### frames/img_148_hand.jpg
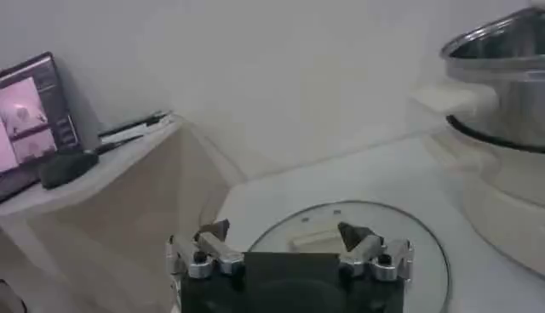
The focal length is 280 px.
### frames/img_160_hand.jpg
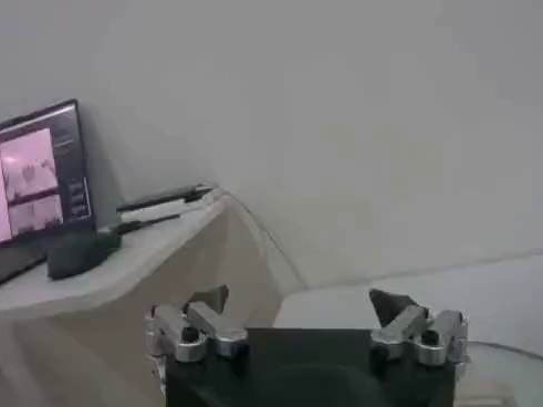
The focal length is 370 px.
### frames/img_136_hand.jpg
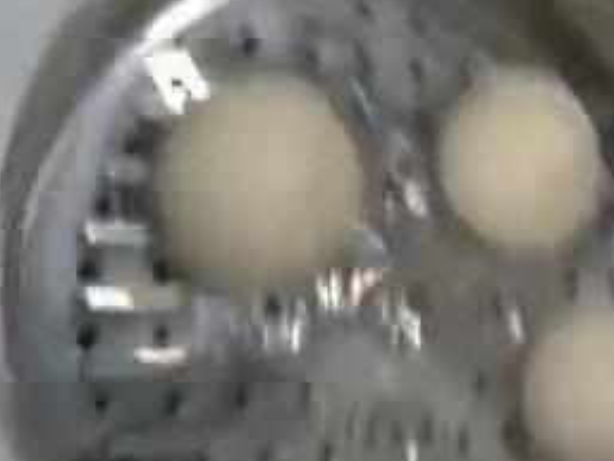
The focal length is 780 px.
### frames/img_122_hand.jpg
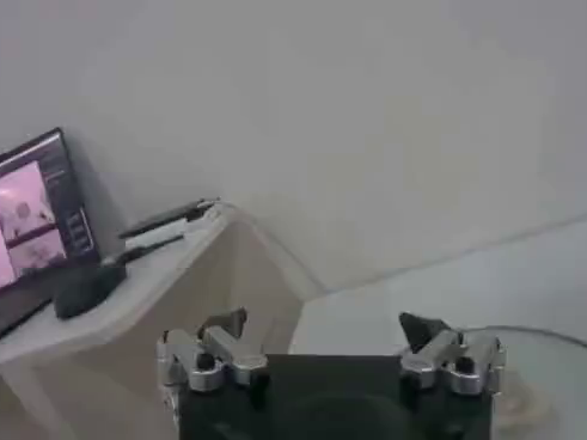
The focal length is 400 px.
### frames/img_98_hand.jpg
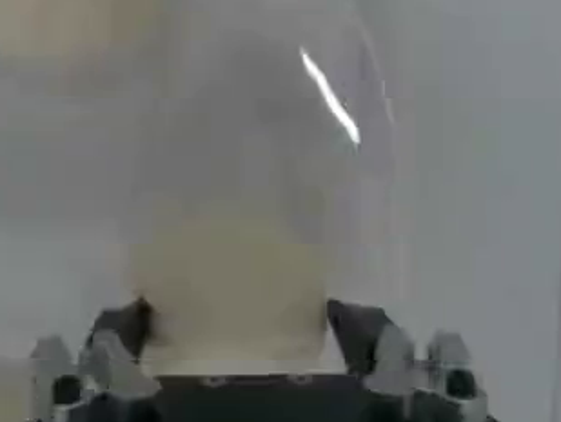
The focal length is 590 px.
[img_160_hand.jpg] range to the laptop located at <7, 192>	0.750 m
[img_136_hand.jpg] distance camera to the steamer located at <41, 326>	0.269 m
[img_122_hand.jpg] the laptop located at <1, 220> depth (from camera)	0.778 m
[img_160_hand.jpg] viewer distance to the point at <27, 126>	0.746 m
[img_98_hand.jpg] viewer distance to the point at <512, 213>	0.323 m
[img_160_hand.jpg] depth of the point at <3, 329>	0.953 m
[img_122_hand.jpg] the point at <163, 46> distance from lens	0.650 m
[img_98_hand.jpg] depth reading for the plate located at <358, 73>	0.262 m
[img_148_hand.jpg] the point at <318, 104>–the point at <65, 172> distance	0.502 m
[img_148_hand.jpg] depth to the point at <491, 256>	0.317 m
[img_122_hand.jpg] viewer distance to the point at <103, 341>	0.384 m
